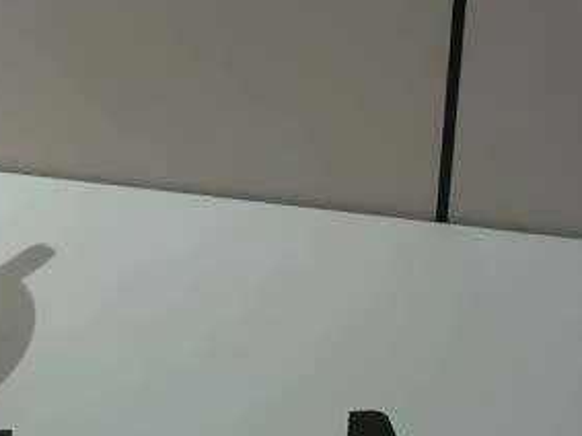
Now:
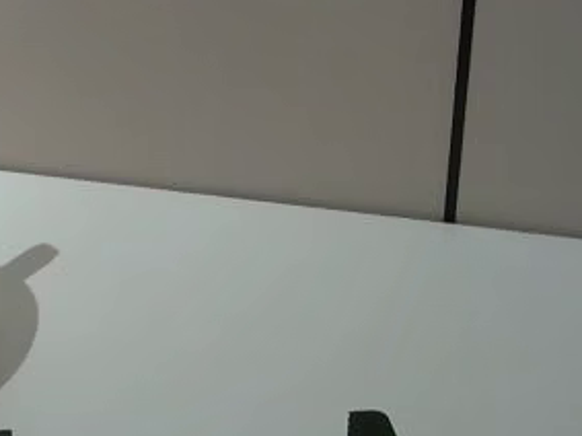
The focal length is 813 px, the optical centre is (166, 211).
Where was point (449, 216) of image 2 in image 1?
[441, 216]
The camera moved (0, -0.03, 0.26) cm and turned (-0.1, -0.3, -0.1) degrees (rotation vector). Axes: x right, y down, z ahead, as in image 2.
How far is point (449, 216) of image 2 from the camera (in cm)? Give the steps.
Same point in image 1: (441, 216)
Lens distortion: small
Without the rotation = (441, 216) rotated by (0.1, 0.3, 0.1) degrees = (446, 215)
Parallax in x = 446 − 449 = -3 px, too small to triangulate
Depth by eye ≈ 31.8 cm
